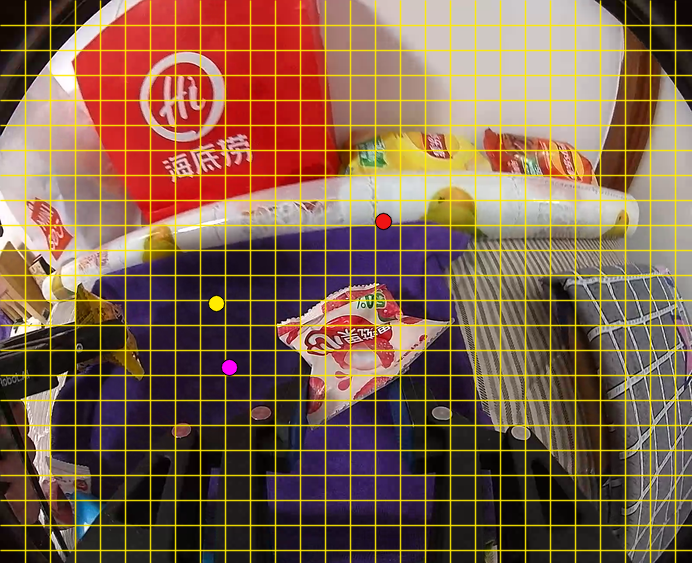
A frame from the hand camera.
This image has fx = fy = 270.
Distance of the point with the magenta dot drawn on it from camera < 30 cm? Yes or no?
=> yes
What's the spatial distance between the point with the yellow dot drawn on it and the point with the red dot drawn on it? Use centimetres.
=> 14.5 cm
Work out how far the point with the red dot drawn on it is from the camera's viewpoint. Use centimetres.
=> 18.7 cm
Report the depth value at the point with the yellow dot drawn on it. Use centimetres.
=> 19.6 cm
